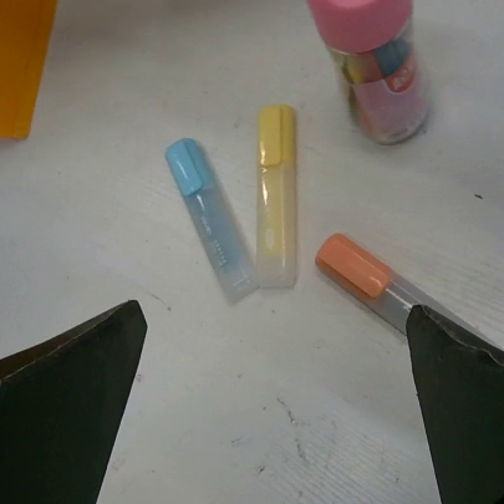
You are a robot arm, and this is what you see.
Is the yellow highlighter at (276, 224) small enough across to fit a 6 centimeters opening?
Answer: Yep
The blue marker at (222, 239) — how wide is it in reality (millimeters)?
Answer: 24 millimeters wide.
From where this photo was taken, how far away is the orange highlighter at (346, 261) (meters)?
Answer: Roughly 0.270 meters from the viewpoint.
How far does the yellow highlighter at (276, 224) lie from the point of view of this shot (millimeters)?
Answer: The depth is 293 millimeters.
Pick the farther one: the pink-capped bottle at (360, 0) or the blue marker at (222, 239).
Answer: It's the blue marker.
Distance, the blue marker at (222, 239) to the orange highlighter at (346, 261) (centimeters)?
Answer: It comes to 8.2 centimeters.
